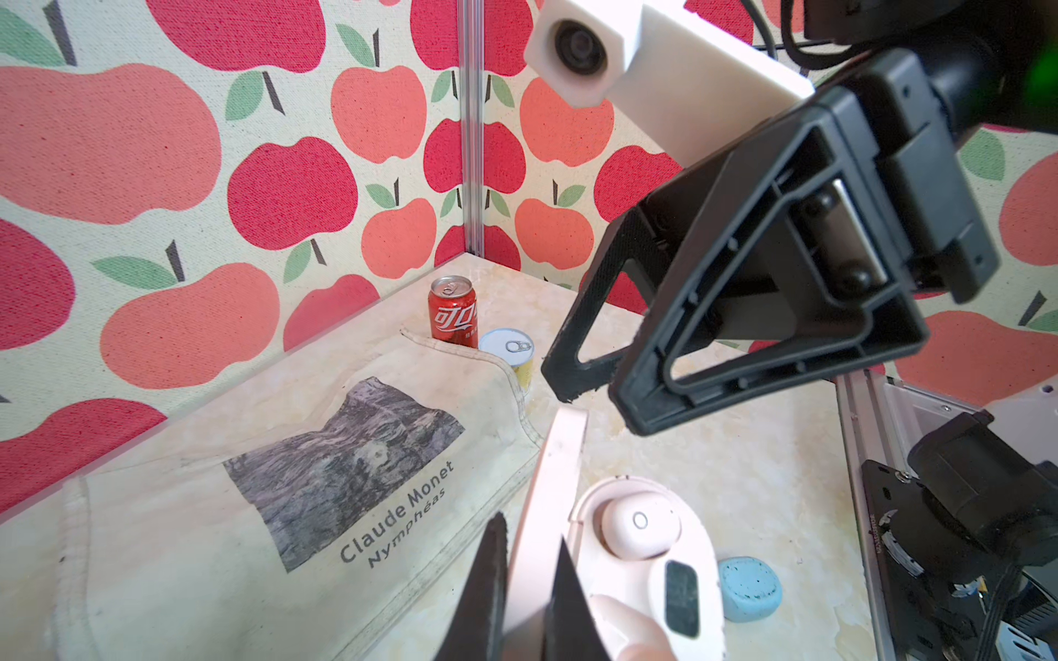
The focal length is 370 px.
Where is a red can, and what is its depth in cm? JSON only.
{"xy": [453, 297], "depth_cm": 47.2}
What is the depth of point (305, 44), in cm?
48.9
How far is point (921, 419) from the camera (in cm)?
51.0
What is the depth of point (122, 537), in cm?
25.6
